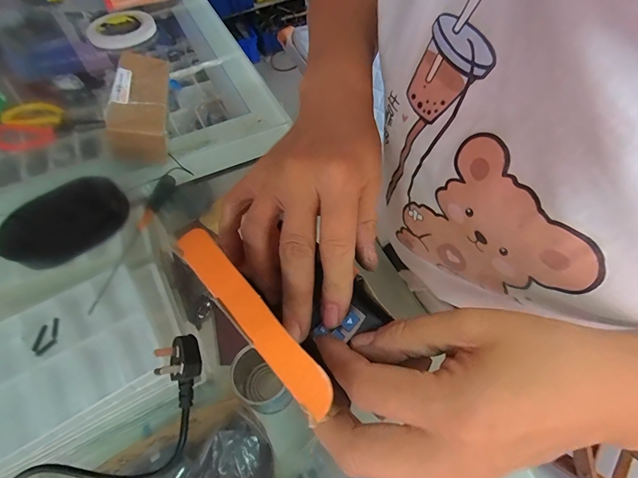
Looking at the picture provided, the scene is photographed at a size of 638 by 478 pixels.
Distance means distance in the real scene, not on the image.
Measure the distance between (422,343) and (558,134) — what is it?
4.25 inches

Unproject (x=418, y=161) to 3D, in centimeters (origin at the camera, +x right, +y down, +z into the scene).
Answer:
(6.1, -4.8, 22.0)

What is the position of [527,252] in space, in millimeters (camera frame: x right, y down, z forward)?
(104, 7, 178)

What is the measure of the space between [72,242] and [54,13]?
0.91 meters

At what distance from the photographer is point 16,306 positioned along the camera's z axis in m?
0.52

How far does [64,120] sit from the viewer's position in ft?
1.85

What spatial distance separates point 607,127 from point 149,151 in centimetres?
46.4

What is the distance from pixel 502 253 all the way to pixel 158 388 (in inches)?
18.16

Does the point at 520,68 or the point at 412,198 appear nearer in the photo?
the point at 520,68

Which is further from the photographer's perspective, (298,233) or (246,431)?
(246,431)

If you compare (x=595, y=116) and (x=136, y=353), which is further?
(x=136, y=353)

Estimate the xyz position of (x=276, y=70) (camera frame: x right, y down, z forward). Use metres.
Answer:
(-0.246, -0.972, 2.063)

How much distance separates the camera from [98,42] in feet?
2.06

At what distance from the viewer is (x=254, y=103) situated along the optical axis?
0.53 m

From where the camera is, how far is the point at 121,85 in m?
0.45

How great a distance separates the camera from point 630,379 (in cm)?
14.3

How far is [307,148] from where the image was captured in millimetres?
192

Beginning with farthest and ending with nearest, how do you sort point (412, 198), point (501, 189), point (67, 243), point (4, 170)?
point (4, 170)
point (67, 243)
point (412, 198)
point (501, 189)

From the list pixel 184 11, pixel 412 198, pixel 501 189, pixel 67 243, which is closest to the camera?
pixel 501 189

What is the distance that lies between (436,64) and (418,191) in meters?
0.08

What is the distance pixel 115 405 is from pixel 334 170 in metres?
0.44

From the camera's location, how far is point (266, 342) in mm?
154

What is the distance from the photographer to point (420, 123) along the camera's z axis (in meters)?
0.21
